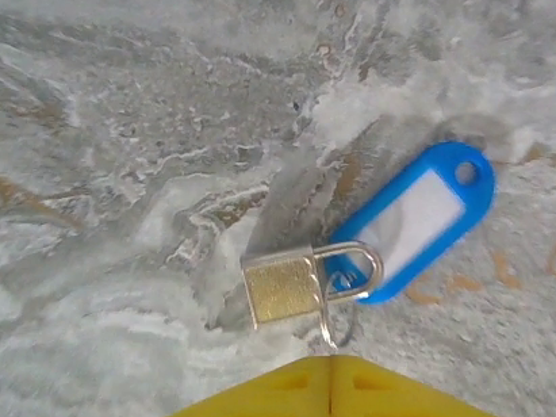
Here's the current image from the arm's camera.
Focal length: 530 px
**Question:** Which half of the picture (right or left) would you mask so that the blue key tag at [438, 198] disappears?
**Answer:** right

**Question:** If the blue key tag at [438, 198] were pushed a little toward the right edge of the frame, would it get farther from the centre?
**Answer:** yes

